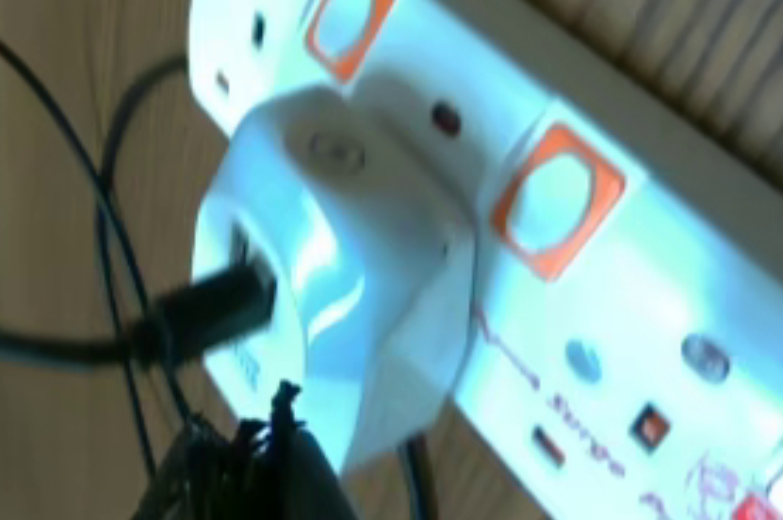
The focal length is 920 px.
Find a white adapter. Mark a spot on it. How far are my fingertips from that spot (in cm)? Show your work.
Where the fingertips would meet: at (264, 473), depth ≈ 9.5 cm
White adapter: at (326, 207), depth ≈ 14.1 cm
Ahead = object depth - fingertip depth = 14.1 - 9.5 = 4.6 cm
Right of the fingertips ≈ 0.9 cm
Down from the fingertips ≈ -2.4 cm
Total distance = √(ahead² + right² + down²) = √(4.6² + 0.9² + (-2.4)²) = 5.3 cm
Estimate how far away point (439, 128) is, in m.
0.161
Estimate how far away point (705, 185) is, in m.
0.133
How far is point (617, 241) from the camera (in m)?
0.136
